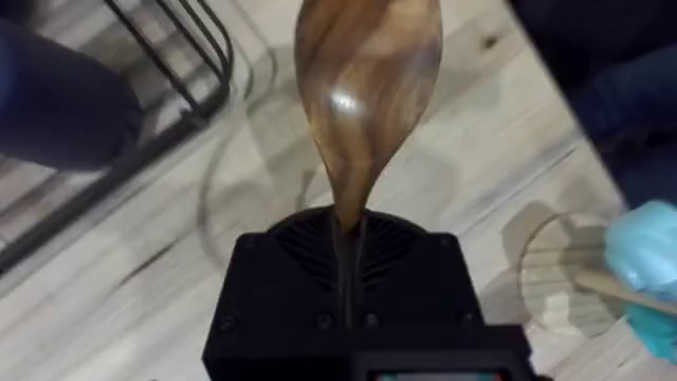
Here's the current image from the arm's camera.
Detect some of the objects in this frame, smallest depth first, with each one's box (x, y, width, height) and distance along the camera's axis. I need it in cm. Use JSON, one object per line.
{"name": "black wire rack", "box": [0, 0, 234, 276], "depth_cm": 25.9}
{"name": "round wooden coaster", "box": [519, 214, 104, 124], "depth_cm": 31.8}

